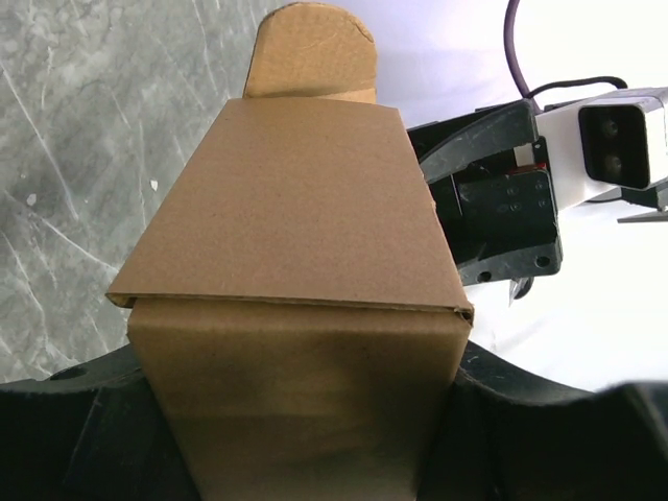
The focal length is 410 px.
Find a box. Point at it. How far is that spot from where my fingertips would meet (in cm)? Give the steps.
Where the fingertips would meet: pixel (316, 301), depth: about 14.9 cm
Box: pixel (288, 282), depth: about 6.9 cm
Ahead = object depth - fingertip depth = 6.9 - 14.9 = -8.0 cm
Right of the fingertips: about -0.2 cm
Down from the fingertips: about -1.3 cm
Total distance = sqrt(ahead^2 + right^2 + down^2) = sqrt((-8.0)^2 + (-0.2)^2 + (-1.3)^2) = 8.1 cm
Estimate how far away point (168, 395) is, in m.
0.074
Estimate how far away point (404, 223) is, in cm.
8.5
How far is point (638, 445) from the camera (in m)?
0.033
